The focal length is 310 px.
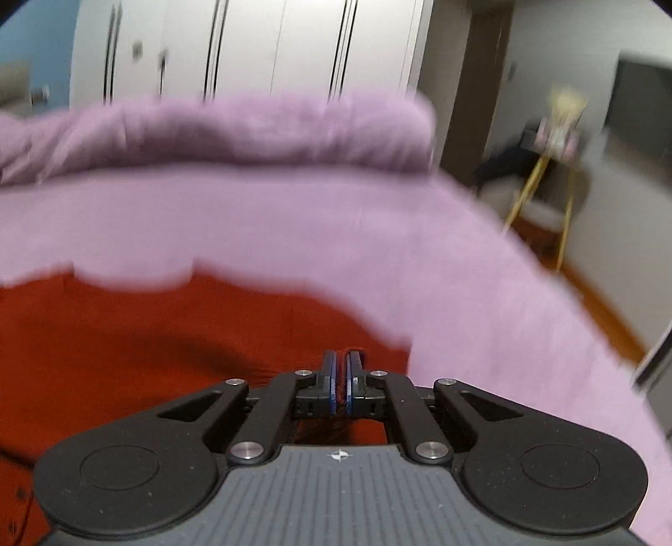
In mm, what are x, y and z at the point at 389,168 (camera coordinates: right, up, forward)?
(105, 264, 660)

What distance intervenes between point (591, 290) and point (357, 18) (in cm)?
211.9

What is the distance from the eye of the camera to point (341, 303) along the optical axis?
260mm

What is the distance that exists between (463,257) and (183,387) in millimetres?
342

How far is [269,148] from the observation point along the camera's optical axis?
58.1 centimetres

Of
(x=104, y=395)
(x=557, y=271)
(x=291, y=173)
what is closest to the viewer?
(x=104, y=395)

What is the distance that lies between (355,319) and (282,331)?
0.190ft

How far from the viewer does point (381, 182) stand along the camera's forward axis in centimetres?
60.6

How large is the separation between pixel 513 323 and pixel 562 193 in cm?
188.4

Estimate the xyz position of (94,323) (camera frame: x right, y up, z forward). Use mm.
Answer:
(-202, -31, 193)

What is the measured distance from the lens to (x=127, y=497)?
3.4 cm

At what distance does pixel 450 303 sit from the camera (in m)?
0.289

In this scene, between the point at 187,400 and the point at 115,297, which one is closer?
the point at 187,400

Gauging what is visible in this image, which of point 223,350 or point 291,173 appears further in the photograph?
point 291,173

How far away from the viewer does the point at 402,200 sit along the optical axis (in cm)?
52.9

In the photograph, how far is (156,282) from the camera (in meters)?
0.256

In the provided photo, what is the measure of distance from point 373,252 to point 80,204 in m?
0.511

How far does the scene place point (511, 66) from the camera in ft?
6.321

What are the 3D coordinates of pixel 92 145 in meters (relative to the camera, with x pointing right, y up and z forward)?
(-0.585, 0.329, 0.493)

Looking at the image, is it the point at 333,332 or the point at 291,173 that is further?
the point at 291,173

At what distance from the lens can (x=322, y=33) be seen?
139.8cm

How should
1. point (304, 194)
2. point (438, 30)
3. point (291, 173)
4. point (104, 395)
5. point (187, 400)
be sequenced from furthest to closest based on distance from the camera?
1. point (438, 30)
2. point (291, 173)
3. point (304, 194)
4. point (104, 395)
5. point (187, 400)

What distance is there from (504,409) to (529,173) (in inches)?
84.53
